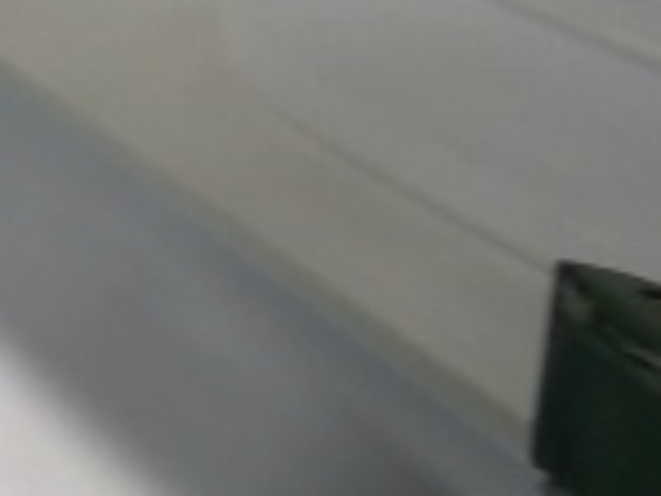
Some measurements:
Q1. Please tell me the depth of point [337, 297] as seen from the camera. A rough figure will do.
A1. 17 cm

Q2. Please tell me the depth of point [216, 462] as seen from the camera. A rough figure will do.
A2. 16 cm

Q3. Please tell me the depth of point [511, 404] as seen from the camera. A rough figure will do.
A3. 15 cm

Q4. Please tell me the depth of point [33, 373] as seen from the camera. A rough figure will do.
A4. 17 cm

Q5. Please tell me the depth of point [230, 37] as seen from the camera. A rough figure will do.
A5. 19 cm

